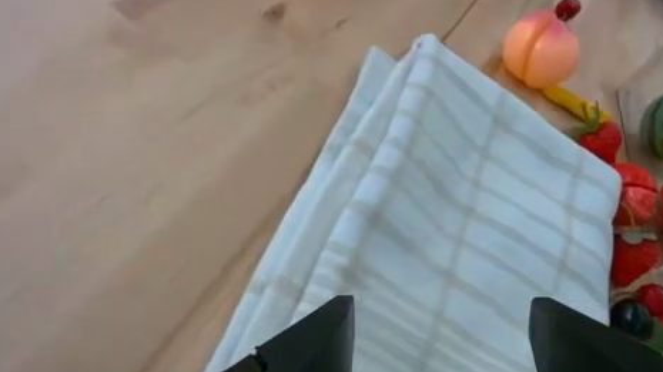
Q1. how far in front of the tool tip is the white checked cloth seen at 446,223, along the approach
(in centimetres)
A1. 12.1 cm.

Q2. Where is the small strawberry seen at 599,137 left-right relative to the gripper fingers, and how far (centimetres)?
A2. 13.3 cm right.

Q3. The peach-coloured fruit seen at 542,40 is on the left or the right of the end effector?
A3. Right.

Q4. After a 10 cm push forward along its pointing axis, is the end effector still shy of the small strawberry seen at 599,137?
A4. Yes.

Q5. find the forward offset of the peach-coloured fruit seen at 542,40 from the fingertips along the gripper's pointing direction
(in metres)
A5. 0.254 m.

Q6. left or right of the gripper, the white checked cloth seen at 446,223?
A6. Right.

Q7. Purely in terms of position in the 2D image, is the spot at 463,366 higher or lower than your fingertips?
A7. Lower.

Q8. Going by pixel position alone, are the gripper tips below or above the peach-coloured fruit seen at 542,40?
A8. Below.

